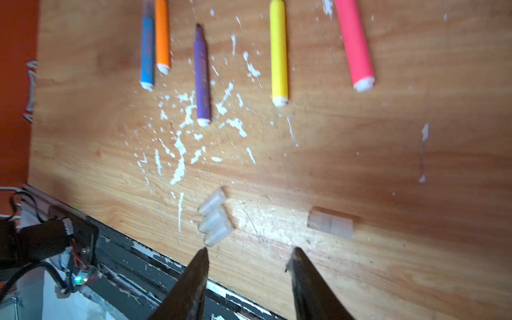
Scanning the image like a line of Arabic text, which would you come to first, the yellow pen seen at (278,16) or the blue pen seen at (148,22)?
The yellow pen.
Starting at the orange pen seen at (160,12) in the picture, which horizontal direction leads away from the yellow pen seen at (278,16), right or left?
Left.
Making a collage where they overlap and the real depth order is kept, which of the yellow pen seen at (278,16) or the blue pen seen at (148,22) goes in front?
The yellow pen.
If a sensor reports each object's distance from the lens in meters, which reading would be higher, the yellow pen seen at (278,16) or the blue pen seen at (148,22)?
The blue pen.
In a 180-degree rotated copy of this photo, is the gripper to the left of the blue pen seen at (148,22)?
Yes.
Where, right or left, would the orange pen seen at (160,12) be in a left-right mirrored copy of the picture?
Right.
